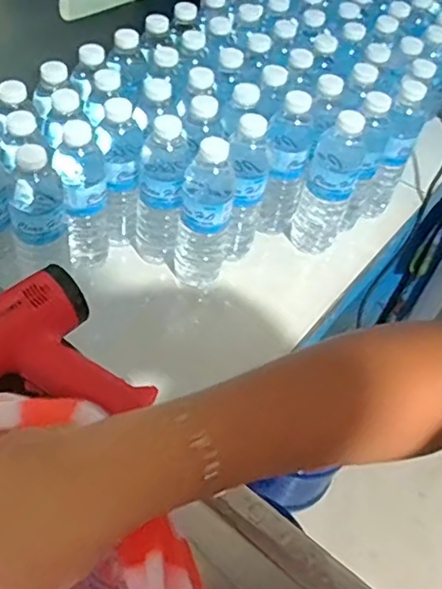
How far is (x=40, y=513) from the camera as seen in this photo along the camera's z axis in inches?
11.34

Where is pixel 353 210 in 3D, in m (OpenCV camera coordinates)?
(0.186, -0.121, 0.855)

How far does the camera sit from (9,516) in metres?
0.29

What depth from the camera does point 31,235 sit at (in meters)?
0.63

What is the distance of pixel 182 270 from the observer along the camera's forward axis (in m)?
0.76

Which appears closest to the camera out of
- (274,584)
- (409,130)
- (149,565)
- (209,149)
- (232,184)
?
(149,565)

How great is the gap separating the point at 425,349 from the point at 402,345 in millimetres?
13

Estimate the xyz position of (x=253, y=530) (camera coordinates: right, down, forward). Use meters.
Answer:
(0.028, 0.211, 0.548)

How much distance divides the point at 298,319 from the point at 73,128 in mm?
353

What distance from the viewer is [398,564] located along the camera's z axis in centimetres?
153.1

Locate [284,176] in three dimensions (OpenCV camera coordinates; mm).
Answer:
(79, -151, 755)

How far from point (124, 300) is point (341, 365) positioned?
459mm

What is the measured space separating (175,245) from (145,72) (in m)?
0.24

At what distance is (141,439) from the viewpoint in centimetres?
29.7

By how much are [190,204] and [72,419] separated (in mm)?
380

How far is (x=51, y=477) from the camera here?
0.29m

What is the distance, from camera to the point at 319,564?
1.760ft

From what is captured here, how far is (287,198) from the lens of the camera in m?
0.80

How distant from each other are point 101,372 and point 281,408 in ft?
1.01

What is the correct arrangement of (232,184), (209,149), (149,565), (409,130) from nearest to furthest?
(149,565)
(209,149)
(232,184)
(409,130)

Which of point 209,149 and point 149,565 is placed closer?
point 149,565

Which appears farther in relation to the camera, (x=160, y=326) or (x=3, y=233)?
(x=160, y=326)

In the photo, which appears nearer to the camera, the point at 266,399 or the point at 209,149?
the point at 266,399
